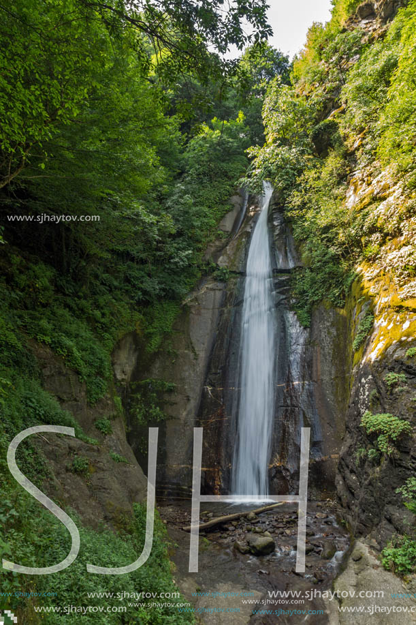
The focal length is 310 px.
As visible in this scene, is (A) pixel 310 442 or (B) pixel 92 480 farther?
(A) pixel 310 442

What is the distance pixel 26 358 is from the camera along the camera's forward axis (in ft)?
21.6

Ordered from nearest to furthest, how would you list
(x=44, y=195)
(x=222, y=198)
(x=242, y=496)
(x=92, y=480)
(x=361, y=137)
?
(x=92, y=480)
(x=44, y=195)
(x=242, y=496)
(x=361, y=137)
(x=222, y=198)

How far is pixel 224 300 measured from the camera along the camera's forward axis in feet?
45.1

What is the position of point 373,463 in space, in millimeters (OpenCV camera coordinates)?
(3519, 3201, 6691)

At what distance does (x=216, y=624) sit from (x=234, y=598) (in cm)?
71

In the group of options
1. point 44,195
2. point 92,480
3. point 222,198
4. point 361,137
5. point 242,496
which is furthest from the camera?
point 222,198

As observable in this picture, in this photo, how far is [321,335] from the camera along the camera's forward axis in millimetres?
11078

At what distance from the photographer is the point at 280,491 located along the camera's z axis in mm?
9281

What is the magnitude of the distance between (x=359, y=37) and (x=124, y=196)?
14.0m

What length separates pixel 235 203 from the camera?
1875cm

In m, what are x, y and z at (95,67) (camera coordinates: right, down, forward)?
(-1.96, -4.28, 5.49)

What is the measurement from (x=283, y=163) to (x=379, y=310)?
9.87 m

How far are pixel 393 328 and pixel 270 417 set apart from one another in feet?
16.3

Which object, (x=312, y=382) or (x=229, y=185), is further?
(x=229, y=185)

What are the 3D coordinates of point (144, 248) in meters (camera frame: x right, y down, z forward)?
(-2.77, -2.80, 13.74)

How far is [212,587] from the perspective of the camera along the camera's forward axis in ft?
18.3

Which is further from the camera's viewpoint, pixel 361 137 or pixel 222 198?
pixel 222 198

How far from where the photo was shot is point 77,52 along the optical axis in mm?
5055

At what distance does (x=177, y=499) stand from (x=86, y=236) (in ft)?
28.4

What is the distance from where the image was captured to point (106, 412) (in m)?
8.19

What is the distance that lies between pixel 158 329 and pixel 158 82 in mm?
8847

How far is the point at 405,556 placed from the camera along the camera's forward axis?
5152mm
